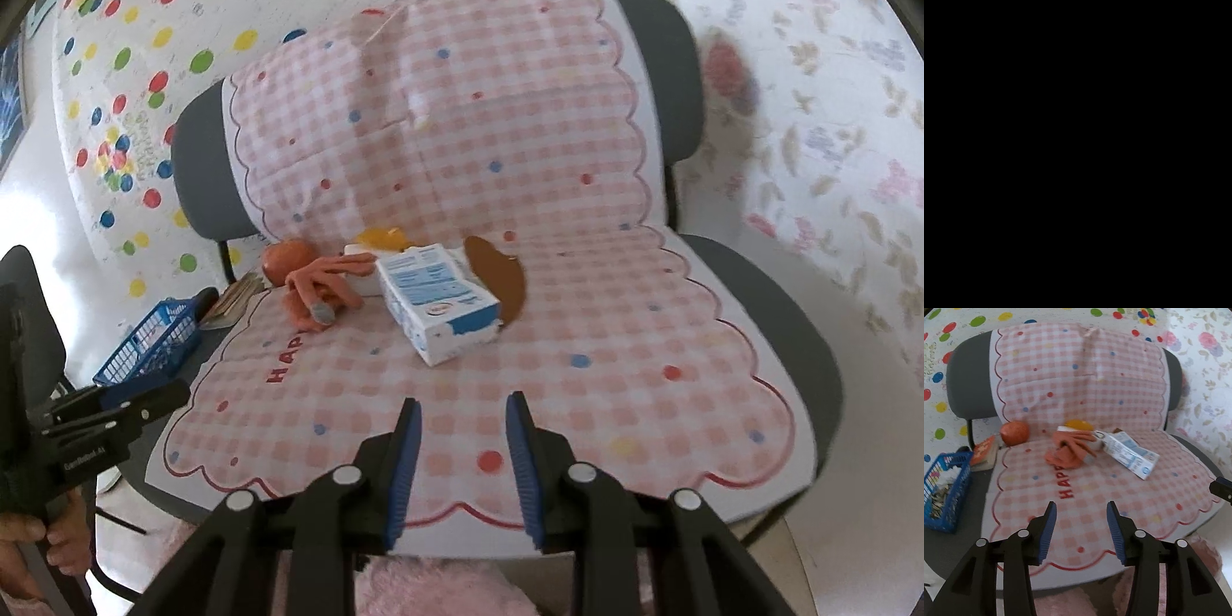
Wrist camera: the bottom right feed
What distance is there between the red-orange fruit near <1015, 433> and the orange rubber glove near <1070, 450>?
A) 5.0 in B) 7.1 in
B)
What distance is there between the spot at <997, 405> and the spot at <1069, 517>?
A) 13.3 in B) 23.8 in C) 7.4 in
A)
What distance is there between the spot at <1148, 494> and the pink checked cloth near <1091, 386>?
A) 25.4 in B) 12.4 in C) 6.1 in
B)
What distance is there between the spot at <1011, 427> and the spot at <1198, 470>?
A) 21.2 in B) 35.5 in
A)
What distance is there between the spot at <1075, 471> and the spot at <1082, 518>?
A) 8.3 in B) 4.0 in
B)
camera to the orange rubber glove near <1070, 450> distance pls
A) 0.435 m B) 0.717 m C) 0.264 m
C)
